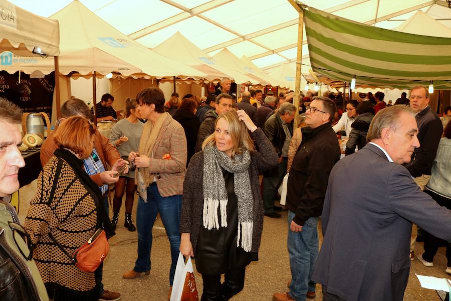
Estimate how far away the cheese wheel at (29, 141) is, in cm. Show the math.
Edge pixels: (22, 138), (39, 138)
Actual size: about 18.9 cm
Size in pixels = 39 - 22 = 17 px
Focal length: about 350 px
Depth = focal length * actual size / size in pixels = 350 * 18.9 / 17 = 389.1 cm
